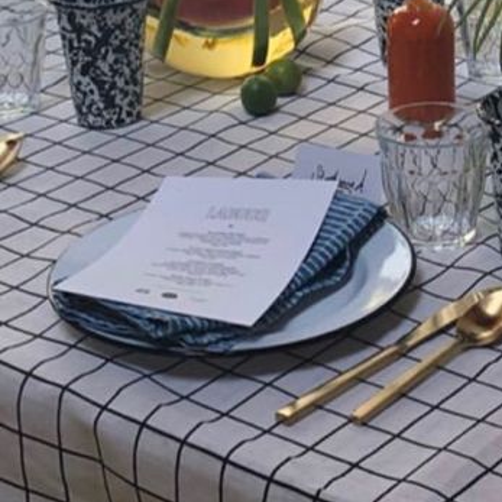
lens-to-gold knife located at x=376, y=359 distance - 1.8 meters
